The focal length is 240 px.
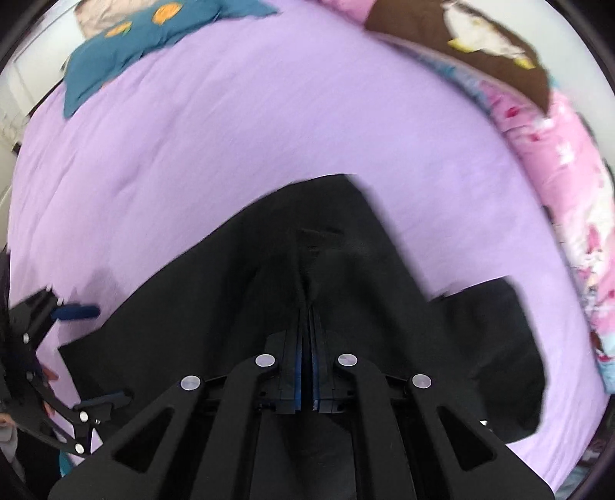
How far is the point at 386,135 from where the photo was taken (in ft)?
0.888

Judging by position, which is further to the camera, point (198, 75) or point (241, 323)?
point (198, 75)

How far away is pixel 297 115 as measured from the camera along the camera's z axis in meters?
0.264

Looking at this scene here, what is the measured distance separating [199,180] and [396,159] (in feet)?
0.762

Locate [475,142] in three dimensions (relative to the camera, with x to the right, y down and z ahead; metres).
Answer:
(0.297, -0.200, 0.297)

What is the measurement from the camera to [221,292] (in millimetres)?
151

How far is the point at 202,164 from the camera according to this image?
9.12 inches

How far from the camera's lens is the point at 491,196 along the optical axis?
0.267 m

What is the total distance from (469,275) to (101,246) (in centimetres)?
42.9

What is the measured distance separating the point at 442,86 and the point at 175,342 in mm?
589

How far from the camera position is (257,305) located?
0.148 m

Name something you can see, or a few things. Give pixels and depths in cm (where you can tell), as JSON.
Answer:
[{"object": "pink patterned quilt", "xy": [557, 173]}, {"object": "black garment", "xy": [269, 288], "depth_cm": 15.2}, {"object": "brown cushion", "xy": [480, 42]}, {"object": "blanket", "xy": [269, 115], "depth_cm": 26.0}]

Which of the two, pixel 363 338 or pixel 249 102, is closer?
pixel 363 338

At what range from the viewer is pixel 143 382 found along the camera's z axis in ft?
0.397

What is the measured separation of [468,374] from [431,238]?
15.0cm

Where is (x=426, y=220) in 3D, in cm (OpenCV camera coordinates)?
(13.9, -4.1, 24.3)

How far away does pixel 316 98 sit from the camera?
277 millimetres

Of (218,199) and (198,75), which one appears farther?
(198,75)
